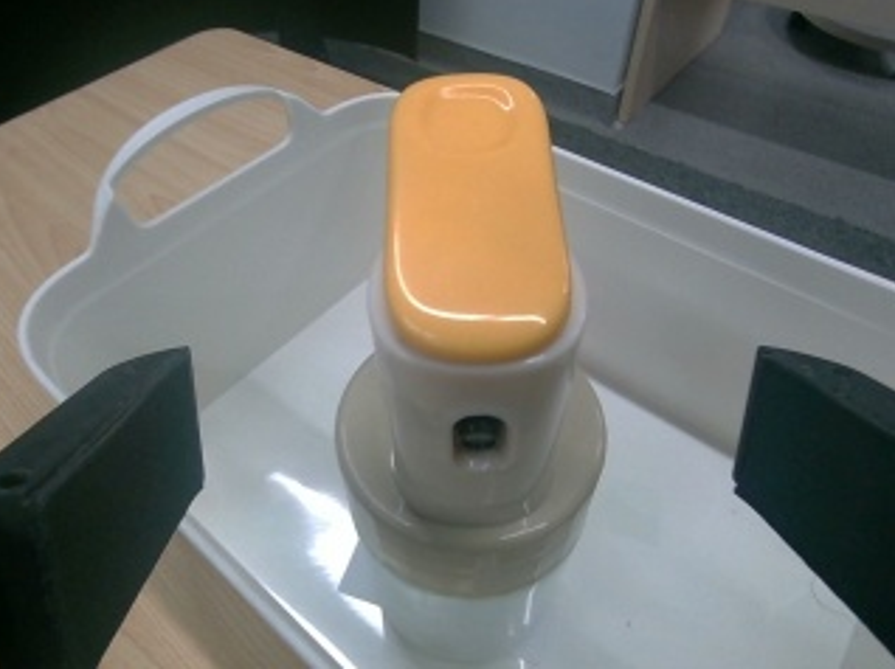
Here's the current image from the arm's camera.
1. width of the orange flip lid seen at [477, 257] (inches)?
About 1.0 in, judging by the image.
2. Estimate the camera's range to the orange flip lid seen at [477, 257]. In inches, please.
It's 3.5 in away.
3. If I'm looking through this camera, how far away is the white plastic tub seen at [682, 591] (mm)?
Somewhere near 211 mm.
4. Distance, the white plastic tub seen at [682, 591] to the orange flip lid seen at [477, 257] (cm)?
I get 17.9 cm.
